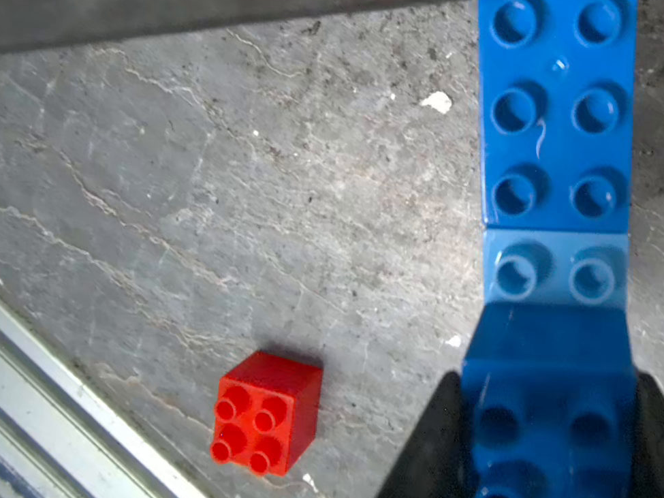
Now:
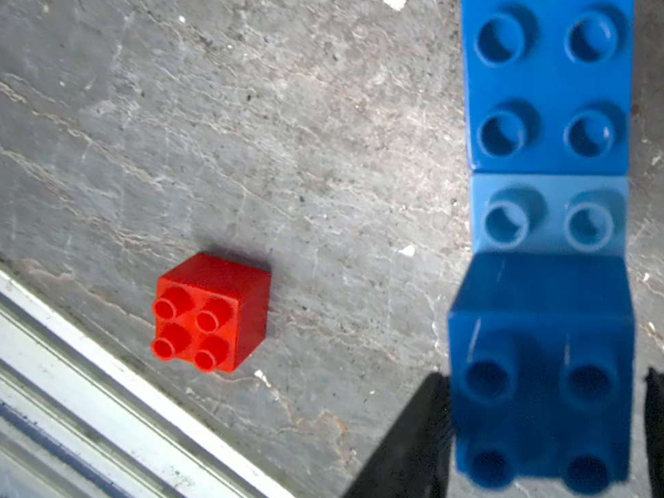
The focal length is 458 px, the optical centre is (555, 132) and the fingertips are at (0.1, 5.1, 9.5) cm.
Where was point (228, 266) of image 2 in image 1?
[284, 363]
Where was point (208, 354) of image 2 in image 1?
[263, 456]
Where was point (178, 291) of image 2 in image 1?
[238, 390]
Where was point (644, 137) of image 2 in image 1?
out of view
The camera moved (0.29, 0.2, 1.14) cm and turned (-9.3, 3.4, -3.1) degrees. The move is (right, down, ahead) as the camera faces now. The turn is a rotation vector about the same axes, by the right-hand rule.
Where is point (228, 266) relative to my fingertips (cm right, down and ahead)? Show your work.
Same point in image 1: (284, 363)
Lens distortion: small
Without the rotation = (284, 363) rotated by (9.3, -3.4, 3.1) degrees = (255, 268)
Disparity in x = 255 - 228 = 27 px
Pixels from centre = 255 - 555 = -300 px
Depth = (focal length * move right - pixels from centre * move ahead) / disparity = (458 * 0.29 - (-300) * 1.14) / 27 = (132.82 - (-342)) / 27 = 474.82 / 27 = 17.6 cm
Right of the camera: about -12.6 cm
Down from the camera: about 4.8 cm
From the fingertips = (right, down, depth) - fingertips = (-12.6, 4.8, 17.6) - (0.1, 5.1, 9.5) = (-12.7, -0.3, 8.1) cm
Between the fingers? no
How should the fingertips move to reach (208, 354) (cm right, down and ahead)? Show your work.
Same point in image 1: (263, 456)
Lens distortion: small
Without the rotation = (263, 456) rotated by (9.3, -3.4, 3.1) degrees = (238, 350)
Disparity in x = 238 - 208 = 30 px
Pixels from centre = 238 - 555 = -317 px
Depth = (focal length * move right - pixels from centre * move ahead) / disparity = (458 * 0.29 - (-317) * 1.14) / 30 = (132.82 - (-361.38)) / 30 = 494.2 / 30 = 16.5 cm
Right of the camera: about -12.5 cm
Down from the camera: about 7.5 cm
From the fingertips = (right, down, depth) - fingertips = (-12.5, 7.5, 16.5) - (0.1, 5.1, 9.5) = (-12.6, 2.4, 7.0) cm
Between the fingers? no
